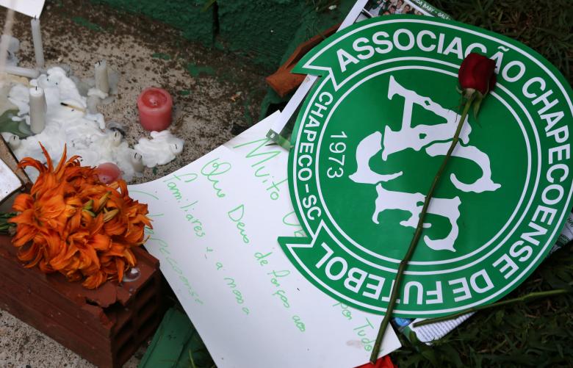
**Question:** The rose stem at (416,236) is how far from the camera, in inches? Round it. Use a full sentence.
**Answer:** From the lens, the rose stem at (416,236) is about 48 in away.

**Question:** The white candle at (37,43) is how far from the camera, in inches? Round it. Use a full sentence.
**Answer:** From the lens, the white candle at (37,43) is about 57 in away.

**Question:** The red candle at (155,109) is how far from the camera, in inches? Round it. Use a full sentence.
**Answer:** From the lens, the red candle at (155,109) is about 55 in away.

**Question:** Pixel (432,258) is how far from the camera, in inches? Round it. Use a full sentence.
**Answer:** From the lens, pixel (432,258) is about 48 in away.

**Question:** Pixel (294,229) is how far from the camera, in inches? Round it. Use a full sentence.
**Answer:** From the lens, pixel (294,229) is about 50 in away.

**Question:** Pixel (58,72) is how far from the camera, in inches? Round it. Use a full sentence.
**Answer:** From the lens, pixel (58,72) is about 58 in away.

